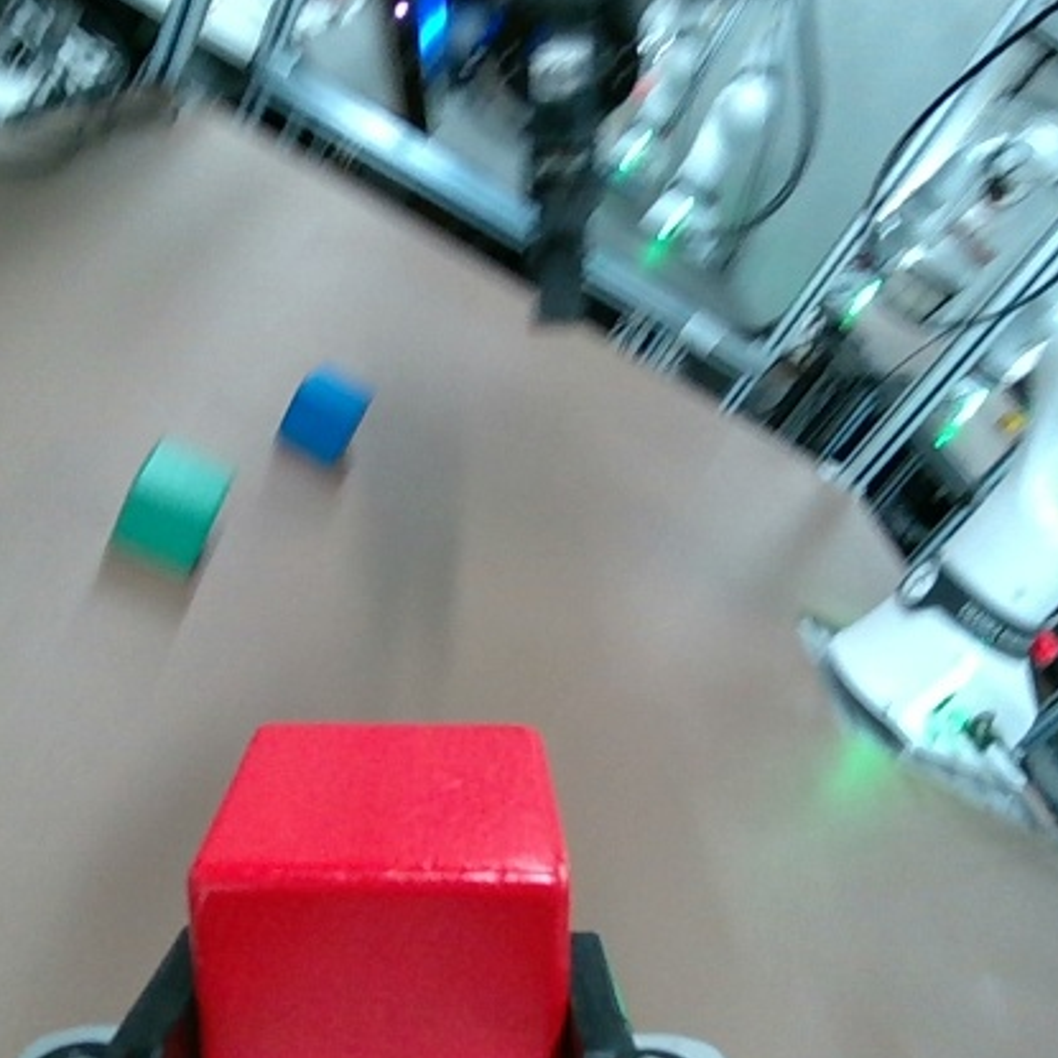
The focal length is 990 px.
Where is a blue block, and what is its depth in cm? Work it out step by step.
Position in the image: (327, 406)
Edge pixels: (306, 451), (343, 376)
Size in pixels = sqrt((343 - 306)^2 + (451 - 376)^2) = 84 px
Actual size ≈ 6.6 cm
Distance from the camera = focal length * actual size / size in pixels = 990 * 6.6 / 84 = 77.8 cm
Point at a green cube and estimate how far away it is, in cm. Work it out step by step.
Position in the image: (179, 488)
Edge pixels: (150, 559), (194, 453)
Size in pixels = sqrt((194 - 150)^2 + (559 - 453)^2) = 115 px
Actual size ≈ 6.9 cm
Distance from the camera = focal length * actual size / size in pixels = 990 * 6.9 / 115 = 59.4 cm
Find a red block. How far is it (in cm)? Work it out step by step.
Position in the image: (378, 883)
Edge pixels: (195, 950), (567, 950)
Size in pixels = 567 - 195 = 372 px
Actual size ≈ 4.8 cm
Distance from the camera = focal length * actual size / size in pixels = 990 * 4.8 / 372 = 12.8 cm
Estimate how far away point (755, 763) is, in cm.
77.6
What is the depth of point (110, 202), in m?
0.968
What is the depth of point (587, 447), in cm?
112.8
